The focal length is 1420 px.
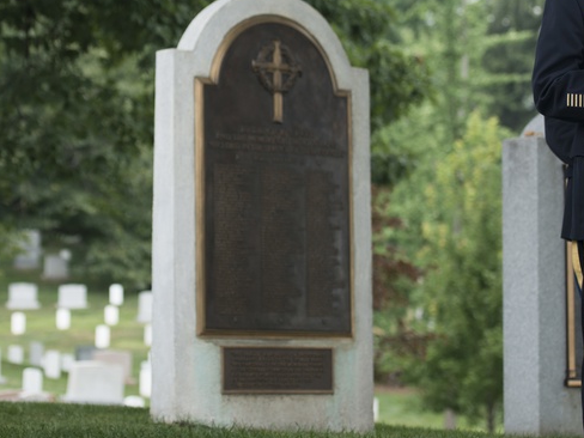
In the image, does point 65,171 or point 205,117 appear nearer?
point 205,117

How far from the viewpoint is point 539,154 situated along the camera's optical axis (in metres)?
10.3

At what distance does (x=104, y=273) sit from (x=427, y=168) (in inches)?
559

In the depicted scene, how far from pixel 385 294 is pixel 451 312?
4.90 m

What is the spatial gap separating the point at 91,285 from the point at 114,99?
25.3 meters

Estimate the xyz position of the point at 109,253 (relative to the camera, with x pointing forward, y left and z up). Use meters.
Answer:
(40.92, 5.28, -0.99)

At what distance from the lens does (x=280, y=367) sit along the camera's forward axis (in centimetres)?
937

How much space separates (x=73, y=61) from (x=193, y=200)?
8.92m

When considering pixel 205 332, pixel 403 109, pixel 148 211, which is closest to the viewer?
pixel 205 332

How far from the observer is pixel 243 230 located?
363 inches

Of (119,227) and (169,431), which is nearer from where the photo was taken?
(169,431)

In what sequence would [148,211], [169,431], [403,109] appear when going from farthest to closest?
[148,211], [403,109], [169,431]

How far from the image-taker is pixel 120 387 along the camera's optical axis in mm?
22953

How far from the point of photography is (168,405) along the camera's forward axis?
902 cm

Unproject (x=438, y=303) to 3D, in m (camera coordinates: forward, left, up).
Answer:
(22.38, -2.28, -1.31)

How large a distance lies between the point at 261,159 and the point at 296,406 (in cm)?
165

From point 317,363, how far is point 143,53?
853 centimetres

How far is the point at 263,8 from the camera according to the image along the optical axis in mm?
9524

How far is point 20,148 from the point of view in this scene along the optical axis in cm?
1850

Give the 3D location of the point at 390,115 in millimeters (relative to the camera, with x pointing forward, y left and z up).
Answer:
(18056, -1253, 1316)

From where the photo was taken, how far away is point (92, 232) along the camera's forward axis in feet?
138

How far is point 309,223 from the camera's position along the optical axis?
31.3 ft

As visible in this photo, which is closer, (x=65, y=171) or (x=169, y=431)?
(x=169, y=431)
